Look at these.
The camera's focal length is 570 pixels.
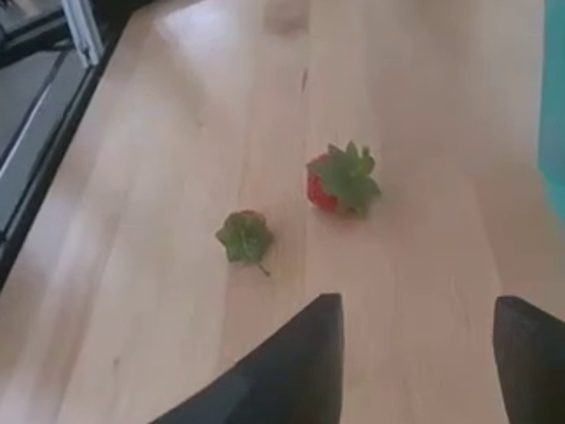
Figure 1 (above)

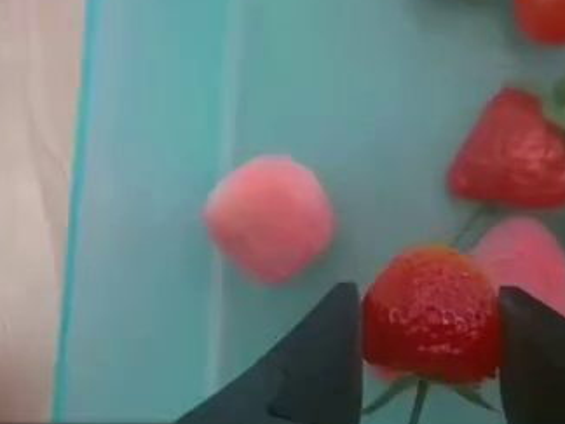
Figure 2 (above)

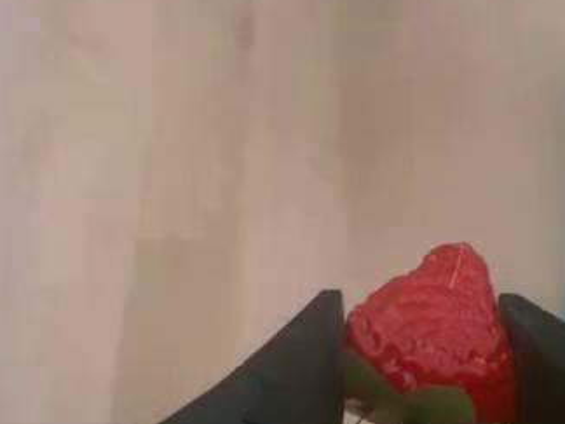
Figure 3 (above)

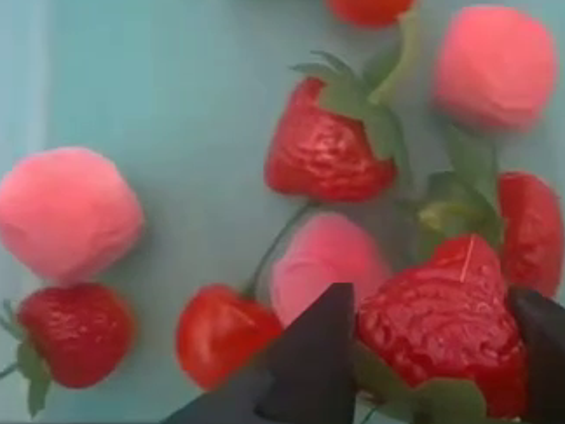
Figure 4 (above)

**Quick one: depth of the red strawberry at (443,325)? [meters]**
around 0.087m

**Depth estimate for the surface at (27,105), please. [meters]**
around 0.161m

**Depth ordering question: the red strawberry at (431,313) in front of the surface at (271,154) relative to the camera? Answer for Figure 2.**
yep

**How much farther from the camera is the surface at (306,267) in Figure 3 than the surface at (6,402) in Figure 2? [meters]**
0.082m

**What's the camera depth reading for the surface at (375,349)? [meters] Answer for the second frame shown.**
around 0.092m

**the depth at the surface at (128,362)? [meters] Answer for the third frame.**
around 0.231m

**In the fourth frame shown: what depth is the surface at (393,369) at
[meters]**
around 0.087m

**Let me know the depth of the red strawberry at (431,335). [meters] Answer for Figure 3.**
around 0.086m

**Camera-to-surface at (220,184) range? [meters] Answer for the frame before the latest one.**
around 0.264m

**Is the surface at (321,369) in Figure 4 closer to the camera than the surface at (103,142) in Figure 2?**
yep

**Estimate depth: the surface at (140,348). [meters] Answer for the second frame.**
around 0.159m

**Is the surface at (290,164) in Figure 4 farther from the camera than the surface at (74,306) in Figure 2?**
nope

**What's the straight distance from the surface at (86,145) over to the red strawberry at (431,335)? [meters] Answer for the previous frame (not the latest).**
around 0.224m

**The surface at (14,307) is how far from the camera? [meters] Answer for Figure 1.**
around 0.393m

